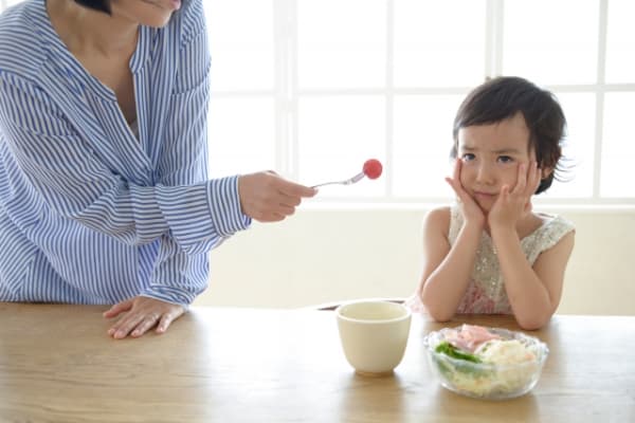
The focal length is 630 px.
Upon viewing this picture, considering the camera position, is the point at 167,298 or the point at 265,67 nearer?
the point at 167,298

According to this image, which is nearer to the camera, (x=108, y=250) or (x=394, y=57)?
(x=108, y=250)

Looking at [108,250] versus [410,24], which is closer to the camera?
[108,250]

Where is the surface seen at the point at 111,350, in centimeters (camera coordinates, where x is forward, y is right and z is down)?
(97, -32, 21)

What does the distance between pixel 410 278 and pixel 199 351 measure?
89.7 inches

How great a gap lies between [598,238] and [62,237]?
2564mm

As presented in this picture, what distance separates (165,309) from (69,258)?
0.26m

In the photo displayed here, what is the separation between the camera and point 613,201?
3.08m

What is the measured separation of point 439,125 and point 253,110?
3.21 ft

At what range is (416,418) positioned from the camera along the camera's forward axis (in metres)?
0.72

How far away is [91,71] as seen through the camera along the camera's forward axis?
118 cm

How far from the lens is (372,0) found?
3.16 m

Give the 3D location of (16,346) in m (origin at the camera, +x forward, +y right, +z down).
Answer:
(1.00, -0.48, 0.21)

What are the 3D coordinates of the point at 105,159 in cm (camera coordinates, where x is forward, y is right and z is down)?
(116, -39, -10)

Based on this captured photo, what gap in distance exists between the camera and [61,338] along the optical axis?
103cm

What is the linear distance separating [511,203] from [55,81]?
2.90 feet

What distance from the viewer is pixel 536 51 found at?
3.09 metres

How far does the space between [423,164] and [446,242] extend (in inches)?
74.7

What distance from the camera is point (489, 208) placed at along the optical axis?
1358mm

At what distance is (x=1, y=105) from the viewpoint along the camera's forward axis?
108 cm

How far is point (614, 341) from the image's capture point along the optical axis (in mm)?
971
